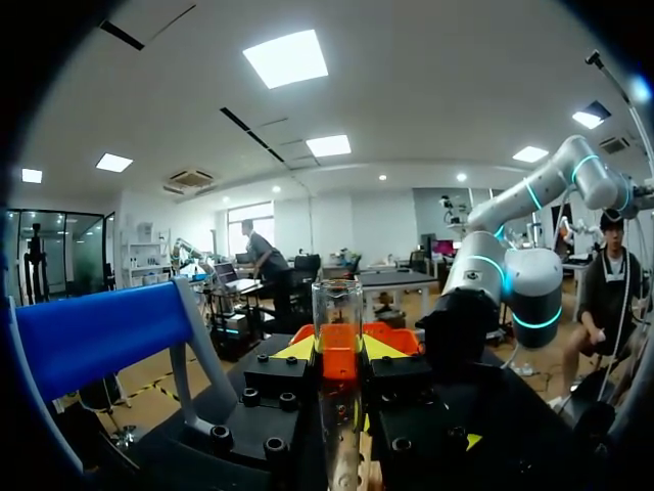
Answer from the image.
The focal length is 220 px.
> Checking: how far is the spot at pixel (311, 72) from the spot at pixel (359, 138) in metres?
About 1.57 metres apart.
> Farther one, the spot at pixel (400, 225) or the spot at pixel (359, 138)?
The spot at pixel (400, 225) is farther.
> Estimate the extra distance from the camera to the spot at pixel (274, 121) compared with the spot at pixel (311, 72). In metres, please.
The spot at pixel (274, 121) is farther by 0.80 metres.
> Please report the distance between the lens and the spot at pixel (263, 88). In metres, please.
It's 1.54 metres away.
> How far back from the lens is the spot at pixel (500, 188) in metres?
4.70 metres.
